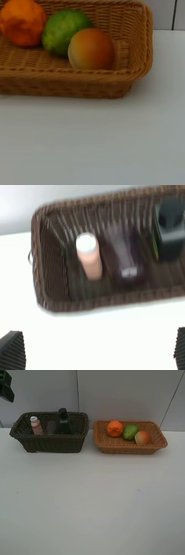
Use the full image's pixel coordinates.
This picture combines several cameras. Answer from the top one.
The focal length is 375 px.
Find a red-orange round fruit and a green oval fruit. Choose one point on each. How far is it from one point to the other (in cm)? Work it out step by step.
Red-orange round fruit: pixel (92, 49), depth ≈ 52.8 cm
Green oval fruit: pixel (64, 31), depth ≈ 56.4 cm
Difference across the image ≈ 5.4 cm
Depth difference = 56.4 - 52.8 = 3.6 cm
Total distance = √(difference across the image² + depth difference²) = √(5.4² + 3.6²) = 6.5 cm
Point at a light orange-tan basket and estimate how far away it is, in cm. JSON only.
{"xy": [39, 82], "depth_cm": 51.9}
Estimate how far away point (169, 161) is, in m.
0.479
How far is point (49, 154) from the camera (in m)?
0.486
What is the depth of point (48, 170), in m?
0.469
